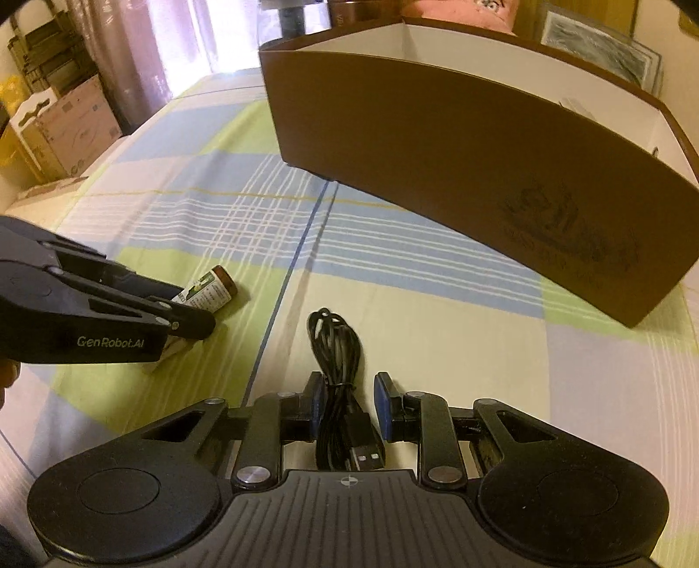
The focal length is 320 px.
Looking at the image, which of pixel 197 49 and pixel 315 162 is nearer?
pixel 315 162

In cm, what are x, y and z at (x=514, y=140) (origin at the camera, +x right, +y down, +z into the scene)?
(9.0, -8.8, 14.5)

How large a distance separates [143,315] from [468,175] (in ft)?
0.634

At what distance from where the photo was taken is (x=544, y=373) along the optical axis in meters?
0.165

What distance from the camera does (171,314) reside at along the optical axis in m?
0.150

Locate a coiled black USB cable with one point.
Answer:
[337,345]

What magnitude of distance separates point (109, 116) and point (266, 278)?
168.5 cm

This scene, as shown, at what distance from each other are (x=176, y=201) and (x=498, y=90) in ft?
0.938

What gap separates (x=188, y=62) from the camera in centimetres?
116.5

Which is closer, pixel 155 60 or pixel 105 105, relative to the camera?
pixel 105 105

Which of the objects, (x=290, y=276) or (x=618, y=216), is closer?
(x=618, y=216)

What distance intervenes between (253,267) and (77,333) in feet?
0.494

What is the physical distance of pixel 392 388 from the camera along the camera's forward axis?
115mm

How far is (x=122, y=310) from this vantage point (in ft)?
0.354

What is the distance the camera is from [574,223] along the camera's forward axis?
15.6 centimetres

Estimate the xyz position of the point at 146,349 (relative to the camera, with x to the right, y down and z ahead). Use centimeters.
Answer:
(-8.4, 1.9, 11.6)

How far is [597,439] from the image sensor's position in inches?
5.39

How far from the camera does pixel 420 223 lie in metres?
0.237
